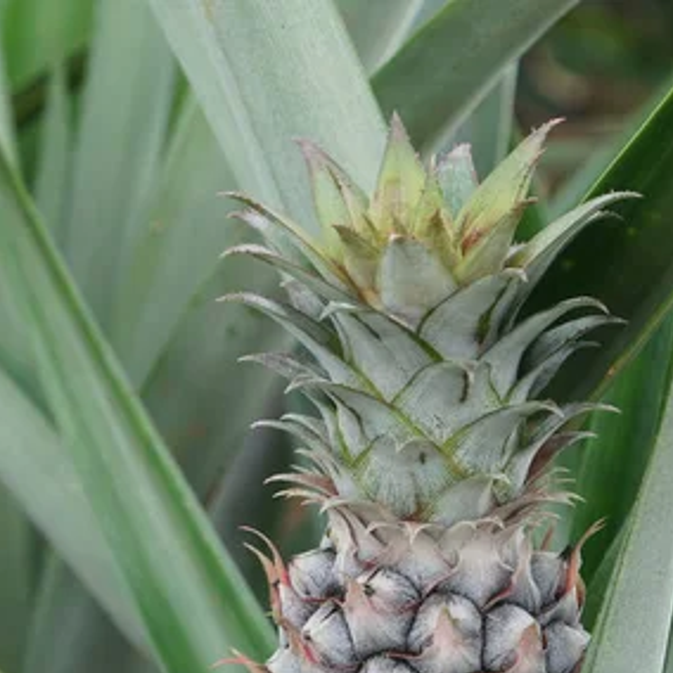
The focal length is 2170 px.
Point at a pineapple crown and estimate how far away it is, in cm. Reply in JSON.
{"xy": [422, 335], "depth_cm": 57.8}
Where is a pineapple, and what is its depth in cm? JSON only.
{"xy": [422, 517], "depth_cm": 59.4}
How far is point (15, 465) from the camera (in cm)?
77.7
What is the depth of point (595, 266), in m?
0.642
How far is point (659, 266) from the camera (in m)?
0.631
